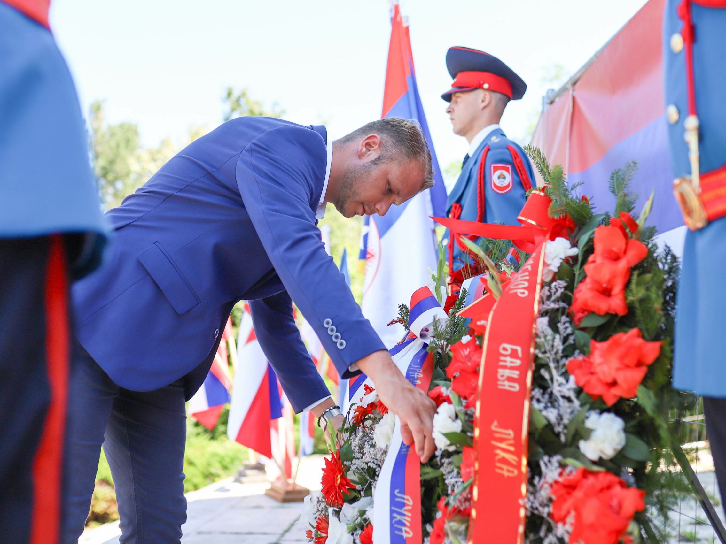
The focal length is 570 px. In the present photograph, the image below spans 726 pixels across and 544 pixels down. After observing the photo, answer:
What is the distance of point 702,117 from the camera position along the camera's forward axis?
35.5 inches

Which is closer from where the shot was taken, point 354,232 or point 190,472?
point 190,472

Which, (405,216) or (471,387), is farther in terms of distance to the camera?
(405,216)

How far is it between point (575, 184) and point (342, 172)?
0.82 meters

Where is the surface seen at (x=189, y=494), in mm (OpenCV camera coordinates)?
(-1688, 2160, 5640)

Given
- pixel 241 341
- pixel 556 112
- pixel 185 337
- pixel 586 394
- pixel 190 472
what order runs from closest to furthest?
pixel 586 394, pixel 185 337, pixel 556 112, pixel 241 341, pixel 190 472

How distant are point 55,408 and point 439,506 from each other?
76 centimetres

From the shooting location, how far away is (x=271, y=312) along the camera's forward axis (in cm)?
213

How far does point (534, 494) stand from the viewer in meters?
1.05

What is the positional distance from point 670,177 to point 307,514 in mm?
1651

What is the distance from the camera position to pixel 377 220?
13.9ft

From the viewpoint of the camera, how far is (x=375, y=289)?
4124 mm

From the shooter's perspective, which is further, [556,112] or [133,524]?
[556,112]

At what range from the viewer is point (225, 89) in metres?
12.0

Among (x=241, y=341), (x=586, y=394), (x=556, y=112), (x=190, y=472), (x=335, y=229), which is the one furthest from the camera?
(x=335, y=229)

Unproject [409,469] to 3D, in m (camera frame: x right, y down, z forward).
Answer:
(0.10, 0.44, 1.26)

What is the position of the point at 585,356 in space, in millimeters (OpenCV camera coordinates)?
(426, 161, 1088)

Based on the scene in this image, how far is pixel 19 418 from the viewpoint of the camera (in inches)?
26.8

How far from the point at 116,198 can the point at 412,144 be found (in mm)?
25206

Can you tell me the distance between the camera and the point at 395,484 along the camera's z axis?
127cm

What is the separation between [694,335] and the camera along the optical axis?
904mm

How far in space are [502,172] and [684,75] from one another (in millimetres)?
1816

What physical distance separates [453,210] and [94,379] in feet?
6.59
